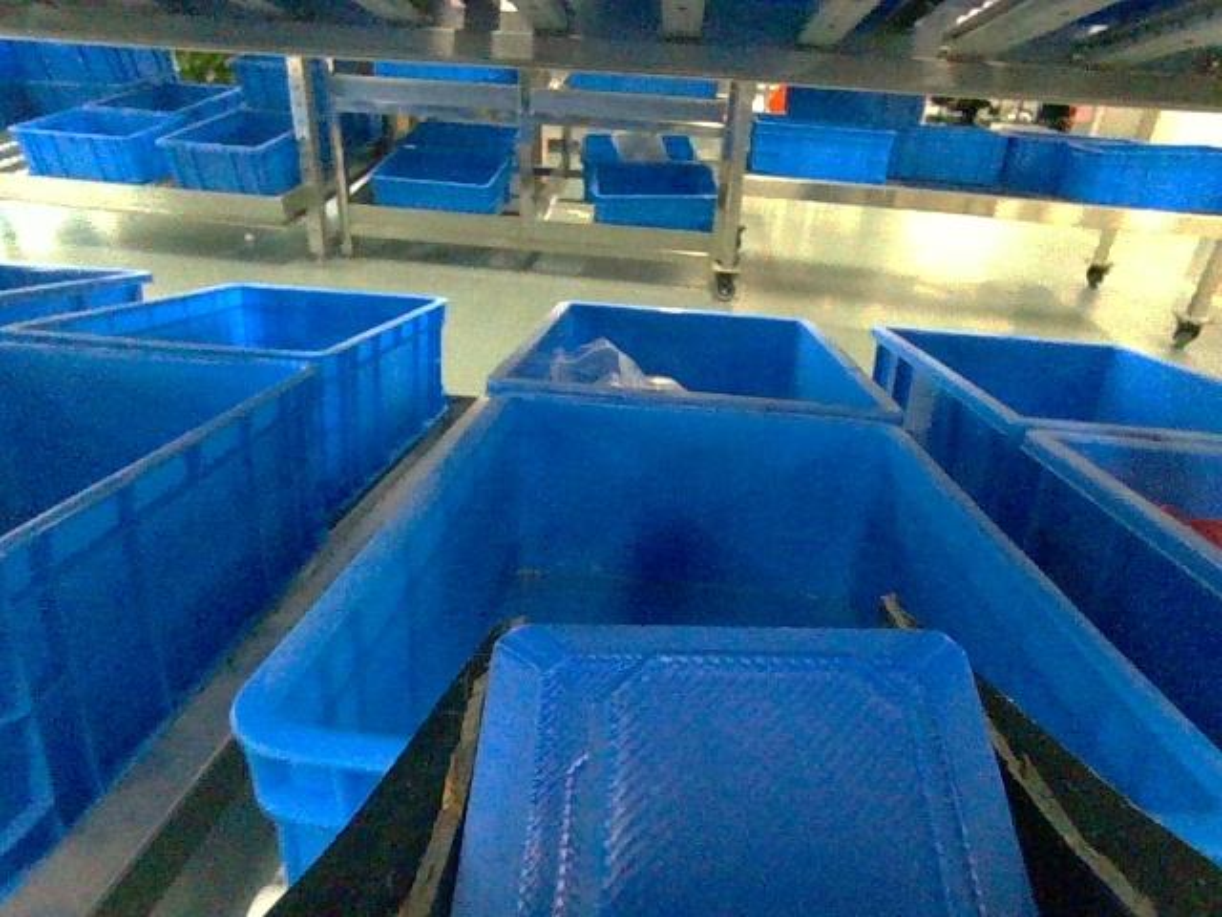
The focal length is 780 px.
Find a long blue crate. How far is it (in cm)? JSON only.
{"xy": [617, 763], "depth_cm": 6.2}
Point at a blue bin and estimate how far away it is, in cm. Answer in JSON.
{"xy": [159, 514], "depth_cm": 43.7}
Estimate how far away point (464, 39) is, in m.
0.875
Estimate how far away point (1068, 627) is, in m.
0.325
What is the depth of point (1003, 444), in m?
0.649
